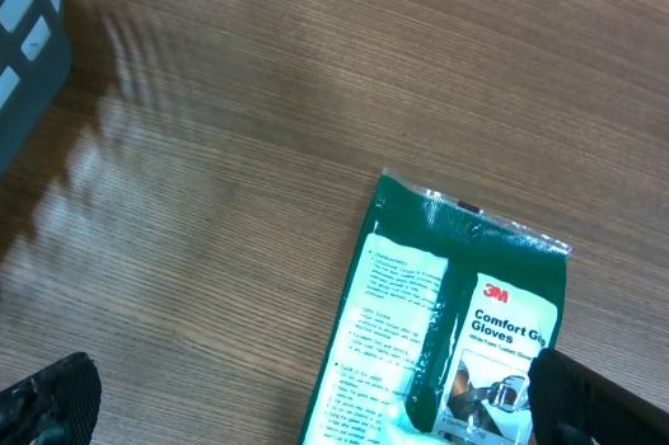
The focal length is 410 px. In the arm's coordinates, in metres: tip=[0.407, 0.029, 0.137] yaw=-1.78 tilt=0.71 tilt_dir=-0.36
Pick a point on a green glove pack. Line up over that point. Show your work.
Green glove pack: pixel (450, 313)
Spot straight below the gripper: (280, 349)
Gap right in the image: about 0.098 m
Gap up in the image: about 0.021 m
Image right, in the arm's axes = (cos(yaw), sin(yaw)) = (cos(-1.78), sin(-1.78)) = (-0.208, -0.978)
Image up, in the arm's axes = (-sin(yaw), cos(yaw)) = (0.978, -0.208)
Move = gap right * image right + gap up * image up = 0.098 * (-0.208, -0.978) + 0.021 * (0.978, -0.208) = (0.000, -0.100) m
Goal = tip + move = (0.407, 0.029) + (0.000, -0.100) = (0.407, -0.071) m
Length of the move = sqrt(0.000^2 + (-0.100)^2) = 0.100 m
Lined up to begin with (within 0.02 m)? 0.100 >= 0.02, so no
